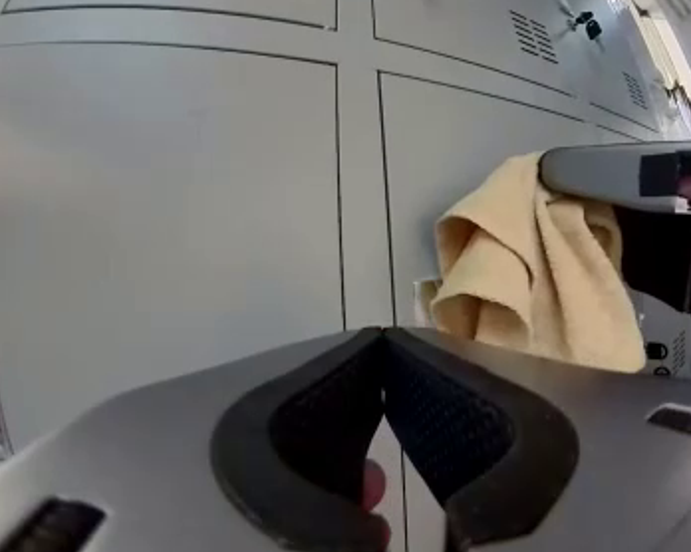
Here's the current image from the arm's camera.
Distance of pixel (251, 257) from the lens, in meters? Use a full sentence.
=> Pixel (251, 257) appears at a camera distance of 0.16 m.
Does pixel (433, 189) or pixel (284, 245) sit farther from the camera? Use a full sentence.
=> Depth comparison of pixel (433, 189) and pixel (284, 245): the farther is pixel (433, 189).
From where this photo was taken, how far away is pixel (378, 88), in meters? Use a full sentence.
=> The distance from the camera to pixel (378, 88) comes out to 0.17 m.
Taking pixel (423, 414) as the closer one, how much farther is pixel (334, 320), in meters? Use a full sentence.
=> The difference in camera distance, pixel (334, 320) minus pixel (423, 414), is 0.08 m.
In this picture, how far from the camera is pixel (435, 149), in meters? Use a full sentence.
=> Pixel (435, 149) lies at roughly 0.19 m from the camera.
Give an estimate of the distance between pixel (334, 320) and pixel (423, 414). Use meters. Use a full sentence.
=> The distance from pixel (334, 320) to pixel (423, 414) is 0.09 m.
